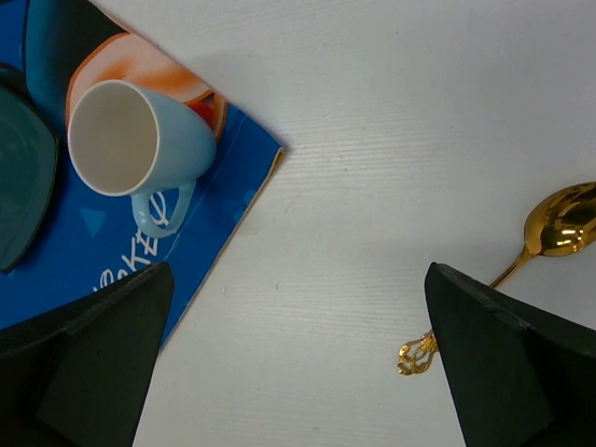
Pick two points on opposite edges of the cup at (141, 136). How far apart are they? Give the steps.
Actual size ~ 8.4 cm
Opposite edges: (111, 196), (164, 94)
Apparent size = sqrt((164 - 111)**2 + (196 - 94)**2) = 115 px
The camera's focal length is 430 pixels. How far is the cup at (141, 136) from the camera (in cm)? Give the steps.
Distance = focal length * actual size / apparent size = 430 * 8.4 / 115 = 31.4 cm
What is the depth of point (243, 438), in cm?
40.0
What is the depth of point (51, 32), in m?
0.44
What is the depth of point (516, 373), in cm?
8.4
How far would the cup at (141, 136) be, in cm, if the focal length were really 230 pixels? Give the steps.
Distance = focal length * actual size / apparent size = 230 * 8.4 / 115 = 16.8 cm
